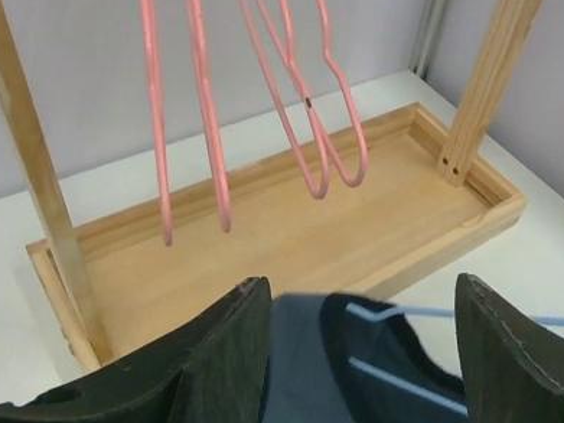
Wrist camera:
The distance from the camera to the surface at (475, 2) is 85.1 cm.
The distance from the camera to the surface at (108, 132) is 76.7 cm.
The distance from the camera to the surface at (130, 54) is 70.7 cm.
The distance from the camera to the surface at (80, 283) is 50.2 cm.
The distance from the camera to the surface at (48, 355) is 60.5 cm.
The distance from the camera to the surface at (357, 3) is 83.6 cm.
